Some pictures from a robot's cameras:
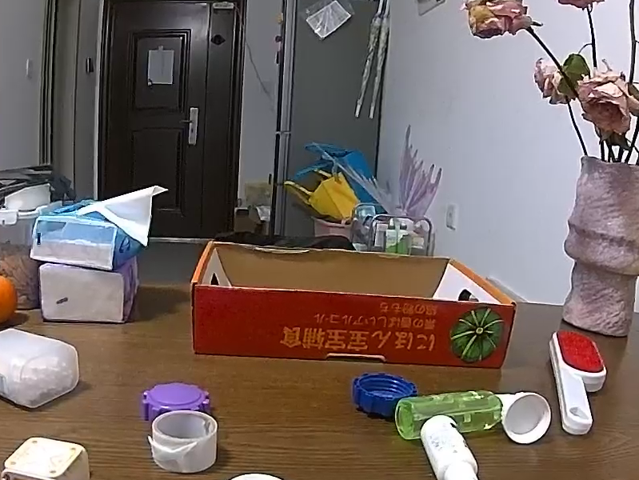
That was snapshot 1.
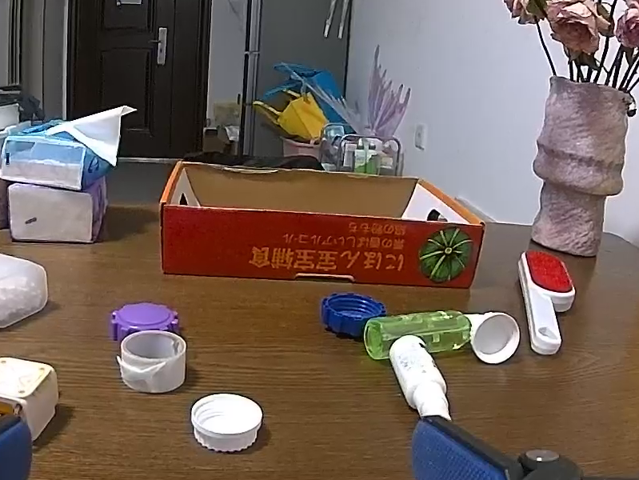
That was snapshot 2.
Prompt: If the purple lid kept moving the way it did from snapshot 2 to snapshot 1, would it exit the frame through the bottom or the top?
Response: the bottom

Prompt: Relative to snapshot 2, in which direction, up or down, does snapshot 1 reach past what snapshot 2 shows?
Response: up

